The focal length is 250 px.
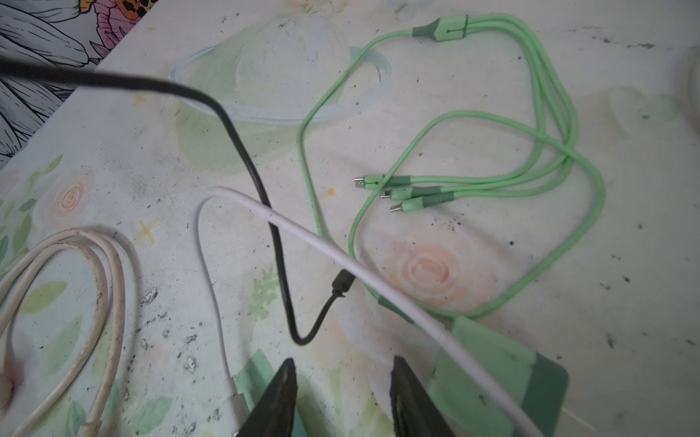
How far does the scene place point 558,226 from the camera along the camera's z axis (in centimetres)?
13.9

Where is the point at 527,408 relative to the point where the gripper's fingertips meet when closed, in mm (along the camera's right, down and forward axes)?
(76, 17, 5)

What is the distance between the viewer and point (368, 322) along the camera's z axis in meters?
0.149

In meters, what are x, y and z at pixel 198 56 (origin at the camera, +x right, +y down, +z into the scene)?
(-0.175, -0.198, 0.297)

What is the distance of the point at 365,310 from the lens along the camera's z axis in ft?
0.498

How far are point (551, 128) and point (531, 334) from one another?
0.398 ft

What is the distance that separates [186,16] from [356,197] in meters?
0.377

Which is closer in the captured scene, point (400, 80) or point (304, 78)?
point (400, 80)

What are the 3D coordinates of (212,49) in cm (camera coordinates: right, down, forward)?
(-15.8, -20.5, 29.5)

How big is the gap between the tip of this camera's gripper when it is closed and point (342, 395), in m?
0.059

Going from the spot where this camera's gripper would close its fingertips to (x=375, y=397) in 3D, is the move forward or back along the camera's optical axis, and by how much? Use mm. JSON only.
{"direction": "forward", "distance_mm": 41}

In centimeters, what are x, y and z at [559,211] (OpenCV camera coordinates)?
(12.5, -1.1, 14.1)

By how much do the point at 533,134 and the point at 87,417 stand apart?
1.195 feet

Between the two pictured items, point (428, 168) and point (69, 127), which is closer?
point (428, 168)

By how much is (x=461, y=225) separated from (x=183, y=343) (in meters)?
0.208

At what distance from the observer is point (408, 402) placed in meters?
0.068

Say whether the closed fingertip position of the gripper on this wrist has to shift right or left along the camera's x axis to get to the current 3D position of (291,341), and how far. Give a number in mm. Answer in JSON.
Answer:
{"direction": "left", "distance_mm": 32}

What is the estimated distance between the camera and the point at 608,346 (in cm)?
11.7

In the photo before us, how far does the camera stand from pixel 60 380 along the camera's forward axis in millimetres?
198

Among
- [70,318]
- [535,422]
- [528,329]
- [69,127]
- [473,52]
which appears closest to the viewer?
[535,422]

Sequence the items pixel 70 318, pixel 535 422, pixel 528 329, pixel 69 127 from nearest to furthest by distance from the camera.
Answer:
pixel 535 422, pixel 528 329, pixel 70 318, pixel 69 127

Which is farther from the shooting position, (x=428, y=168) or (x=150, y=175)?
(x=150, y=175)

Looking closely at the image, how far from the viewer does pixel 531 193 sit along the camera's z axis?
14.6cm

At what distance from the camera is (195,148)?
0.244 m

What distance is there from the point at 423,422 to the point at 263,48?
12.90 inches

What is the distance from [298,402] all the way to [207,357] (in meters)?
0.073

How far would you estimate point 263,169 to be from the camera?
211 mm
